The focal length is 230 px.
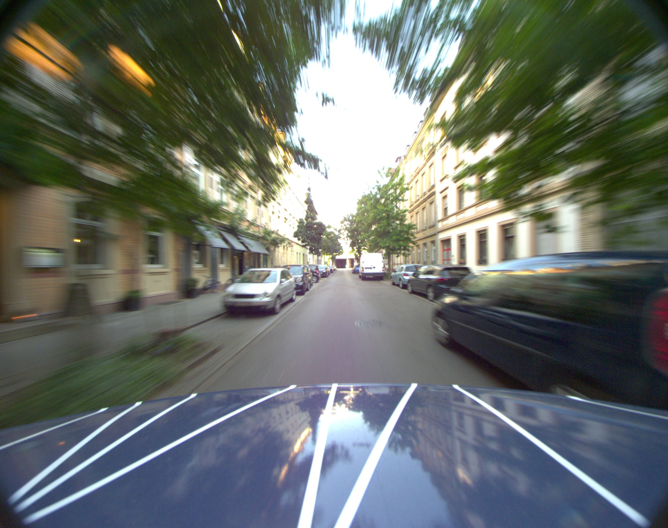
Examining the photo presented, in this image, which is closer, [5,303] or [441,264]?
[5,303]

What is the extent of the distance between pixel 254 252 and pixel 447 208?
15.1 m

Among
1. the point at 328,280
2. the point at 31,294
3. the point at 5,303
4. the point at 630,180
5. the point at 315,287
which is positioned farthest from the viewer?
the point at 328,280

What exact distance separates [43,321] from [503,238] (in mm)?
17009

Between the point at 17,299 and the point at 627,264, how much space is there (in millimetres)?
15506

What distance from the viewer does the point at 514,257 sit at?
40.1 feet

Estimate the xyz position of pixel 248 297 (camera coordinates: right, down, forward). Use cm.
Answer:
(-252, 90, 679)

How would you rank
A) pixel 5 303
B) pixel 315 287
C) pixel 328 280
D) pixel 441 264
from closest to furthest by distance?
pixel 5 303, pixel 315 287, pixel 441 264, pixel 328 280

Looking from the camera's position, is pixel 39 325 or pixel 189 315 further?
pixel 189 315

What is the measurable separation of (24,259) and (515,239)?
16.9m

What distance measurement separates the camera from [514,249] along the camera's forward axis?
12.3 meters

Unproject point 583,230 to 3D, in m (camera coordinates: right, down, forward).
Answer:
(8.49, -1.23, 8.01)

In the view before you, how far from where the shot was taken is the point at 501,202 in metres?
5.76

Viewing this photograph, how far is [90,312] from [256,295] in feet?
12.0

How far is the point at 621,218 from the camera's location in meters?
4.88

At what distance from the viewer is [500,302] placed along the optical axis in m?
2.79

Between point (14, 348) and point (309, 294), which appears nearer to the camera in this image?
point (14, 348)

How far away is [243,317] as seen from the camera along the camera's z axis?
7.56m

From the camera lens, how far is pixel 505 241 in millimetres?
12141

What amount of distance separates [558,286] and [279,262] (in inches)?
957

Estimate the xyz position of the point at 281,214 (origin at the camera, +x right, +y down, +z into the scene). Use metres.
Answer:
(-5.91, -5.75, 25.91)

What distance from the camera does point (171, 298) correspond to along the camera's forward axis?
29.9ft

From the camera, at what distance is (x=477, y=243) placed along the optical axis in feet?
47.3
